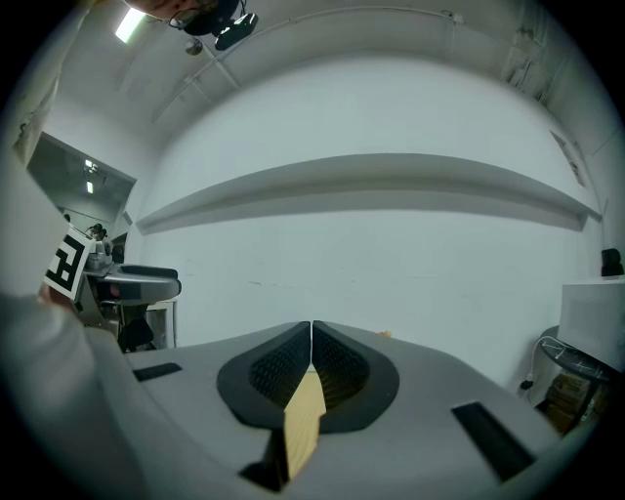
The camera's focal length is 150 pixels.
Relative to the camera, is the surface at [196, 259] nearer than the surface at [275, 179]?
No

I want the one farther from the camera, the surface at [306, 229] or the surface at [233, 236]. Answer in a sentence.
Seen from the camera, of the surface at [306, 229] and the surface at [233, 236] the further one is the surface at [233, 236].

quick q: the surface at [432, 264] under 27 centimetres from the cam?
No

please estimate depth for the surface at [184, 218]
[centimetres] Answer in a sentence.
The distance between the lens and the surface at [184, 218] is 101.2 centimetres.

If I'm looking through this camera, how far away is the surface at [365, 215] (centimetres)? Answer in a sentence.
Relative to the camera, the surface at [365, 215] sits at a depth of 59.7 centimetres.

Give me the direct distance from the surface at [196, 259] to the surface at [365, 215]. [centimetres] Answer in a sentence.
The distance of the surface at [196, 259] from the surface at [365, 215] is about 107.1 centimetres.

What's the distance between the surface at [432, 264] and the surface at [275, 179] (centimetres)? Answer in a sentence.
The segment joining the surface at [432, 264] and the surface at [275, 179] has a length of 77.6 centimetres.

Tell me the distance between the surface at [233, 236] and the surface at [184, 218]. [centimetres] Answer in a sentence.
The vector from the surface at [233, 236] to the surface at [184, 218] has a length of 71.8 centimetres.

